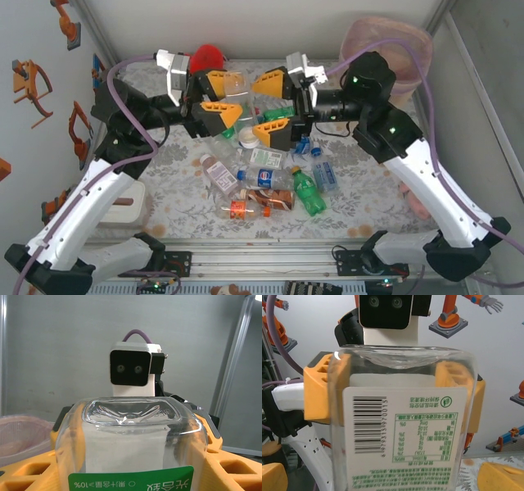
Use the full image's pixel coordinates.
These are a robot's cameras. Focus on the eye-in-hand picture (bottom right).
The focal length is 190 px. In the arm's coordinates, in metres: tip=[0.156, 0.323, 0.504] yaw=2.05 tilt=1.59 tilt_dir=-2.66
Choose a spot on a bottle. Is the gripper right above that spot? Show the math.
Bottle: at (405, 447)
Spot straight below the gripper: (382, 472)
Gap right in the picture ~ 0.012 m
Gap up in the picture ~ -0.001 m
Picture right, in the arm's axes = (cos(yaw), sin(yaw)) = (cos(2.05), sin(2.05)) = (-0.461, 0.887)
Picture up, in the arm's axes = (-sin(yaw), cos(yaw)) = (-0.887, -0.461)
Move = gap right * picture right + gap up * picture up = 0.012 * (-0.461, 0.887) + (-0.001) * (-0.887, -0.461) = (-0.005, 0.011) m
Target = tip + move = (0.156, 0.323) + (-0.005, 0.011) = (0.151, 0.334) m
Length of the move = sqrt((-0.005)**2 + 0.011**2) = 0.012 m
Lined up (within 0.02 m)? 0.012 < 0.02, so yes
